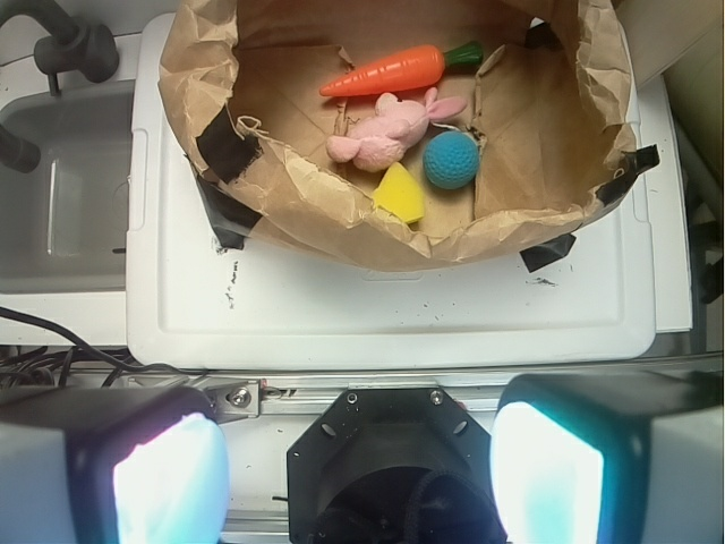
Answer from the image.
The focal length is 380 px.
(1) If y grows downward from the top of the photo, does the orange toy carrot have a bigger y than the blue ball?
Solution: No.
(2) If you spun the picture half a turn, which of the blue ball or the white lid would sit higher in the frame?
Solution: The white lid.
